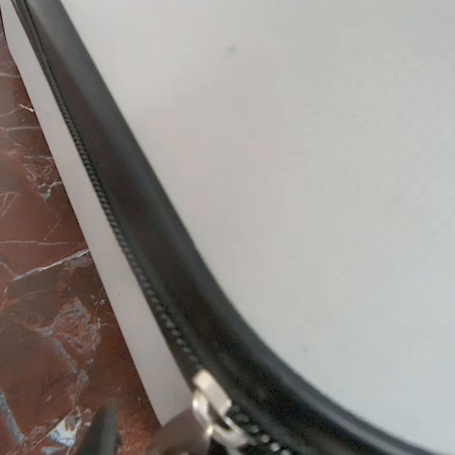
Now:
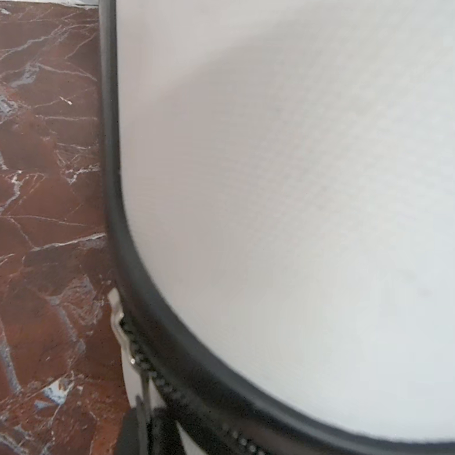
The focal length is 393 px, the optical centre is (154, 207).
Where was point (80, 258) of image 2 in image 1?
[68, 280]
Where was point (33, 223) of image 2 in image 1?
[11, 248]
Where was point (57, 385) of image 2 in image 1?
[63, 426]
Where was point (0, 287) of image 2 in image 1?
out of view
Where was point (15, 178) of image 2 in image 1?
out of view
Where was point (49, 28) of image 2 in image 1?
out of view
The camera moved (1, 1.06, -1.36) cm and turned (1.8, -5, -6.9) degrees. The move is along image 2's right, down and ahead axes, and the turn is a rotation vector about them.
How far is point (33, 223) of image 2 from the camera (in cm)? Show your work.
Same point in image 1: (11, 248)
Lens distortion: small
Corrected for the turn = (11, 248) rotated by (-1.8, 5, 6.9) degrees = (44, 244)
Shift in y = 244 - 223 = 21 px
Pixels from centre = 244 - 207 = 37 px
Depth = (focal length * move down - pixels from centre * move ahead) / shift = (393 * 1.06 - 37 * (-1.36)) / 21 = (416.58 - (-50.32)) / 21 = 466.9 / 21 = 22.2 cm
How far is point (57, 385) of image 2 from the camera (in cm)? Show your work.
Same point in image 1: (63, 426)
Lens distortion: small, but non-square pixels can throw off triangulation
Depth by eye ~ 17.5 cm
